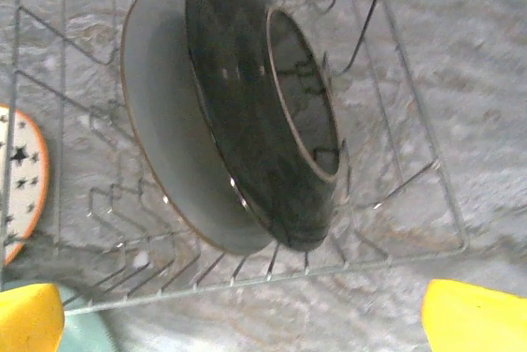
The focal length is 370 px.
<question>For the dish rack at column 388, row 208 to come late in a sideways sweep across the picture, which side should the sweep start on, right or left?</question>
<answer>left</answer>
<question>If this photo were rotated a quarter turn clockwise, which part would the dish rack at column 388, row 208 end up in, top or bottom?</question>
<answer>bottom</answer>
